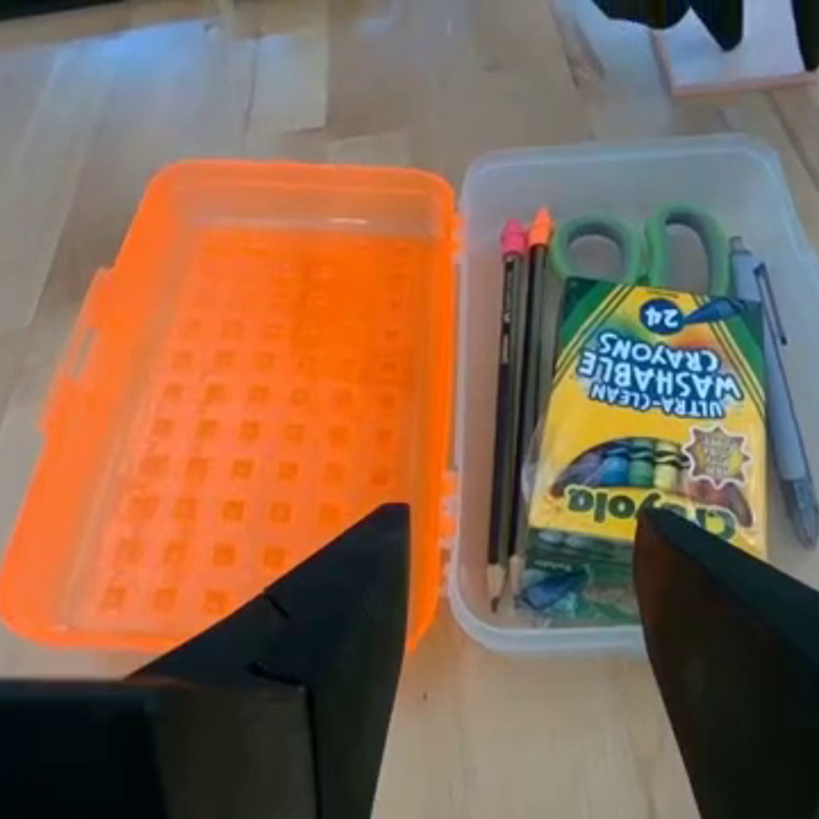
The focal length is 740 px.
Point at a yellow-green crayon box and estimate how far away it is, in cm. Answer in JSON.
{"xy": [651, 442], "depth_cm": 23.4}
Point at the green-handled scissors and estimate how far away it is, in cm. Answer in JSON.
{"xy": [642, 242], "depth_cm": 32.3}
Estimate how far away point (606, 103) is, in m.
0.400
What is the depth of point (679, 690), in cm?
8.9
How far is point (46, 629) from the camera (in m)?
0.227
